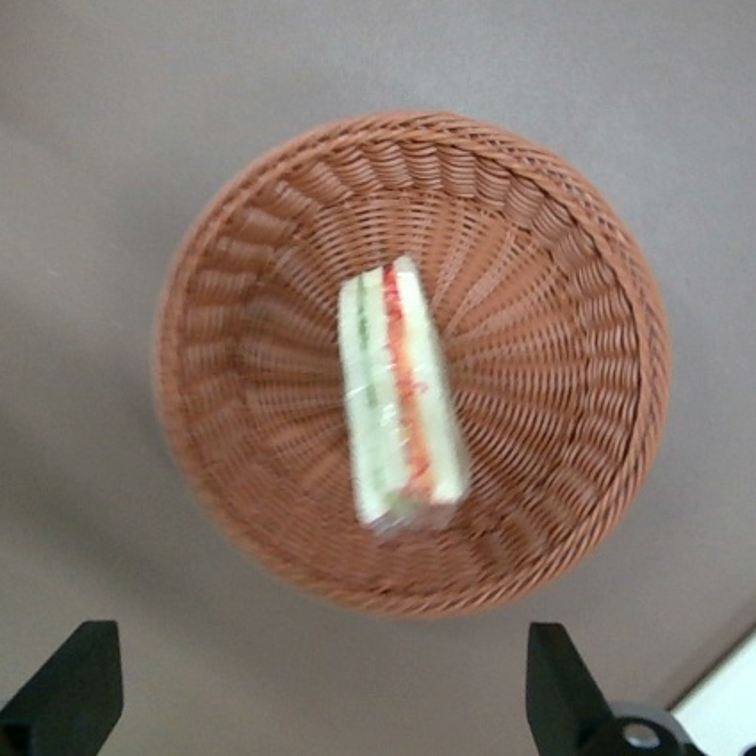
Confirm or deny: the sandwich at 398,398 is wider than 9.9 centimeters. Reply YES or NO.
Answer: NO.
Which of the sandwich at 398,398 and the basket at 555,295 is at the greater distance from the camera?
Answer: My answer is the basket.
